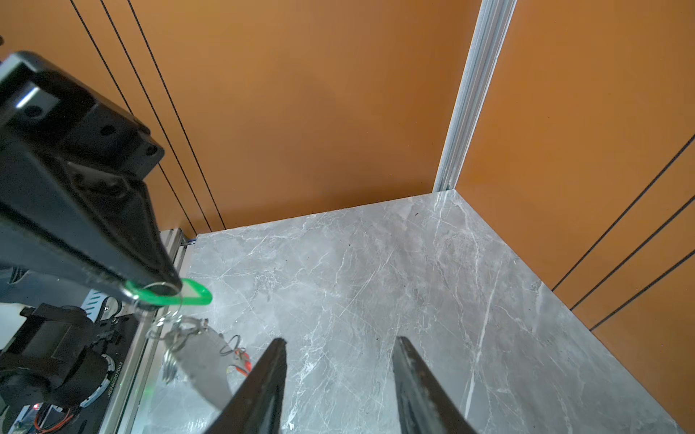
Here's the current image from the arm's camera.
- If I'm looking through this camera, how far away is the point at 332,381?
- 0.366 metres.
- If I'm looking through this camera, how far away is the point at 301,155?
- 0.572 metres.
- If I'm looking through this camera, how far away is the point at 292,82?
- 0.477 metres.
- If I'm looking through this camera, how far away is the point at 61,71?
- 0.112 metres.
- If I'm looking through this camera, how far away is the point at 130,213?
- 0.144 metres.
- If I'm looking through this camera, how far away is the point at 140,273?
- 0.116 metres.
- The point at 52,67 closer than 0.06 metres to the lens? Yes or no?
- No.
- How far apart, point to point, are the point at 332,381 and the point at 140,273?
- 0.340 metres.
